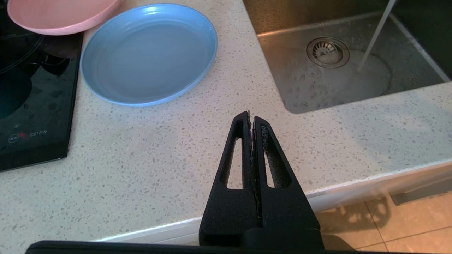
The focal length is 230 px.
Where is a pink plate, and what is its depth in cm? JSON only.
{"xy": [47, 17], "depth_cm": 41.7}
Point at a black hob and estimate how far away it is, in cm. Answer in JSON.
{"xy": [40, 57], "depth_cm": 37.3}
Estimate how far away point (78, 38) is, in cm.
39.4
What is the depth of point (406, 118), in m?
0.282
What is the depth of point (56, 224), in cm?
25.4
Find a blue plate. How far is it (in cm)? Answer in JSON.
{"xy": [149, 51], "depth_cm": 37.8}
